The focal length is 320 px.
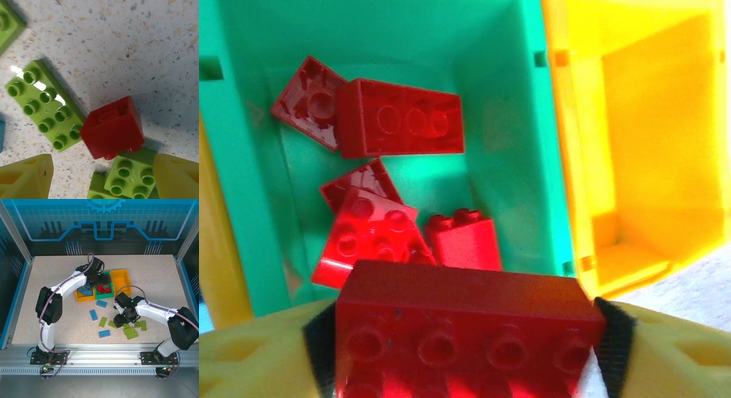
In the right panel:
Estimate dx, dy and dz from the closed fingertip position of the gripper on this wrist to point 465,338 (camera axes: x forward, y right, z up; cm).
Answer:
(-1.6, -0.1, 0.0)

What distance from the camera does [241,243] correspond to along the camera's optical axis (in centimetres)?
9.4

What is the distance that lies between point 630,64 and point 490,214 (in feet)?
0.470

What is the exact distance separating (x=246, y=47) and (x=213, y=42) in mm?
37

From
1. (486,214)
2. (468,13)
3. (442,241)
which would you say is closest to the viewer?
(468,13)

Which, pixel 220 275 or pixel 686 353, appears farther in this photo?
pixel 220 275

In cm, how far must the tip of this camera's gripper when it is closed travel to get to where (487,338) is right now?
1.6

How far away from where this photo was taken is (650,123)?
0.213 meters

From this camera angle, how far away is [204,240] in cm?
9.2

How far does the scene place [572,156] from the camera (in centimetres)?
13.6

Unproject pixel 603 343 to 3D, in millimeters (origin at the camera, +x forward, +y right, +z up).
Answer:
(83, 36, -37)

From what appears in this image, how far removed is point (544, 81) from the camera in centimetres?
13.0

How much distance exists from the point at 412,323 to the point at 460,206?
0.420 ft

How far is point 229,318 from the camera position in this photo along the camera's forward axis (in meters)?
0.095

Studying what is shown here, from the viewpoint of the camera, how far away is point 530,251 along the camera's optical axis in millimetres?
153

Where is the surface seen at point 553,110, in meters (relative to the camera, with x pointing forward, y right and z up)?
(0.133, 0.036, 0.036)

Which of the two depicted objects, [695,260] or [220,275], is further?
[695,260]

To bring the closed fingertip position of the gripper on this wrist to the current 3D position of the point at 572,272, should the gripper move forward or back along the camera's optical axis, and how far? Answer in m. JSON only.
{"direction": "forward", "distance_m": 0.047}

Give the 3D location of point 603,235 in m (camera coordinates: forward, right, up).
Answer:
(0.248, 0.106, -0.029)

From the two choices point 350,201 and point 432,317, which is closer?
point 432,317

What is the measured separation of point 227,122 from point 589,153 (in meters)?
0.217

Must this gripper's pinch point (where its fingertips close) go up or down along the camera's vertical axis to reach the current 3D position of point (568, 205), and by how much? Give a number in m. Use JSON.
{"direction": "up", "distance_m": 0.031}

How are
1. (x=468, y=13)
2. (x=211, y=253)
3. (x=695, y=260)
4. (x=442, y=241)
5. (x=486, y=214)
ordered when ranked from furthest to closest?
1. (x=695, y=260)
2. (x=486, y=214)
3. (x=442, y=241)
4. (x=468, y=13)
5. (x=211, y=253)

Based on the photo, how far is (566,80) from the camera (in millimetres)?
133

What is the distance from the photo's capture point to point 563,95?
0.436 ft

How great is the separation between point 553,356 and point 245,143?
0.337ft

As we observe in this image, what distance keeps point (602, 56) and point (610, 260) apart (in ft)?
0.479
